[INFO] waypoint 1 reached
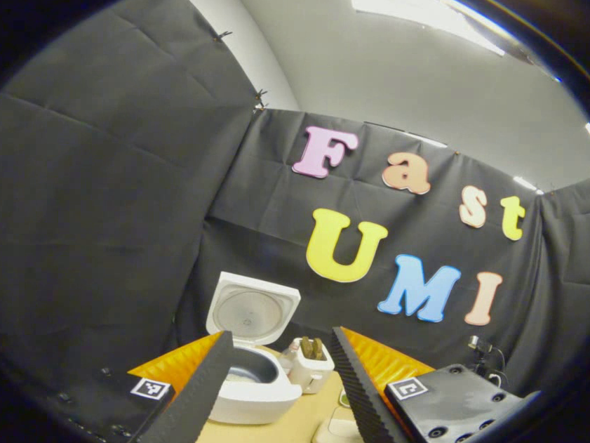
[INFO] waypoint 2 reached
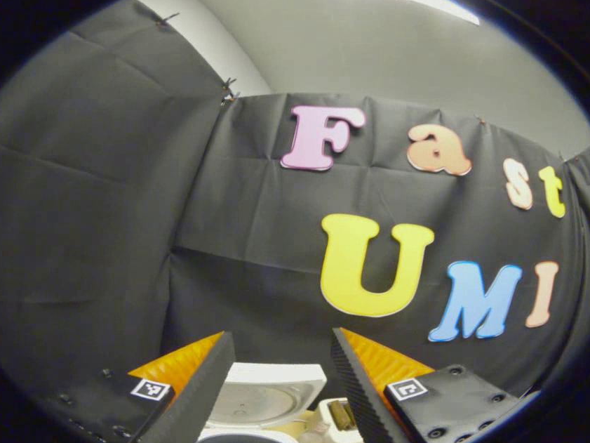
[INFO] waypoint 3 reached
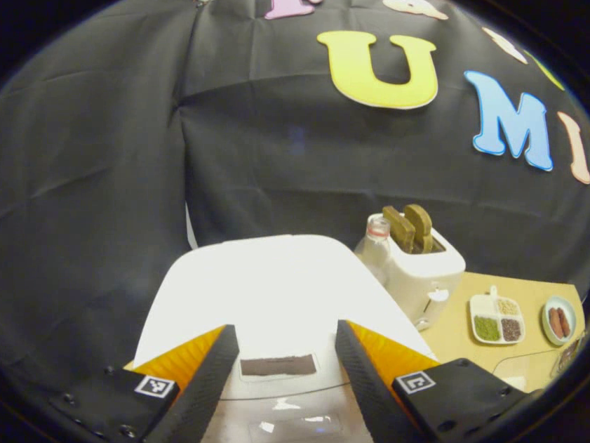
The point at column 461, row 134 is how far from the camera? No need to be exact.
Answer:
approx. 47 cm
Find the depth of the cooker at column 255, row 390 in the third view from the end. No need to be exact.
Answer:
approx. 38 cm
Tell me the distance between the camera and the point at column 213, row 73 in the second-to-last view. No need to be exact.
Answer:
approx. 92 cm
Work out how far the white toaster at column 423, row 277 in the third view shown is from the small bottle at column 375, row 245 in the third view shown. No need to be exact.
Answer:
approx. 10 cm
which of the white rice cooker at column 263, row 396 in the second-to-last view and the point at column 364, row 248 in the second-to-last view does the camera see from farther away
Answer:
the point at column 364, row 248 in the second-to-last view
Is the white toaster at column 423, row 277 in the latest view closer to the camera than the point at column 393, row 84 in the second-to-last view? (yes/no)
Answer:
yes
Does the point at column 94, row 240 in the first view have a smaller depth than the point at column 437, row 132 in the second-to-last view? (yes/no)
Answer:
yes
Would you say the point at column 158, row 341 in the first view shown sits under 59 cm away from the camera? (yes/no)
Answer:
no
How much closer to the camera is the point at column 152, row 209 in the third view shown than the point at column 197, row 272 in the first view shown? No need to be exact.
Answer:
45 cm
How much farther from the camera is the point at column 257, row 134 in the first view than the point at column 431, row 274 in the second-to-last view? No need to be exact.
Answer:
71 cm
